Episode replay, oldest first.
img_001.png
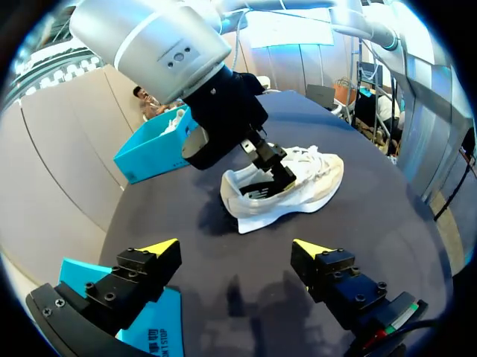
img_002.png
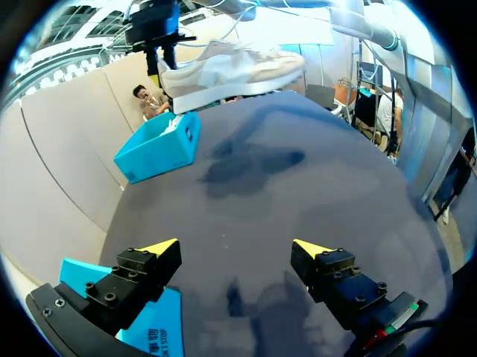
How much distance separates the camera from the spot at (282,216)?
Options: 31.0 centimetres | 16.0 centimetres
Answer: 31.0 centimetres
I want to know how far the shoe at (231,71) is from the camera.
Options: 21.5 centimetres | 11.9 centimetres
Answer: 21.5 centimetres
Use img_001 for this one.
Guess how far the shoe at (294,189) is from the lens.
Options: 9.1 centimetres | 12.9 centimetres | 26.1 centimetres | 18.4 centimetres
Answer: 26.1 centimetres
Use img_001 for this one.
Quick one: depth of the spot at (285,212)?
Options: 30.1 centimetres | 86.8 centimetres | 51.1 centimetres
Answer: 30.1 centimetres
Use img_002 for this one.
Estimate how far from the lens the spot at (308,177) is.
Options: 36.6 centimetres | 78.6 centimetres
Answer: 36.6 centimetres
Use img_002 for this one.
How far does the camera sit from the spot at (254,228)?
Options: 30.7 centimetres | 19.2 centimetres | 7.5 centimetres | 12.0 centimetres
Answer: 30.7 centimetres
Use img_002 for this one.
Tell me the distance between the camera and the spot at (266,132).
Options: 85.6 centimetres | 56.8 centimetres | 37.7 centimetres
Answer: 56.8 centimetres
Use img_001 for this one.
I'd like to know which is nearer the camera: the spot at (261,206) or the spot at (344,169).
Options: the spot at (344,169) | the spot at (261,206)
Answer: the spot at (261,206)
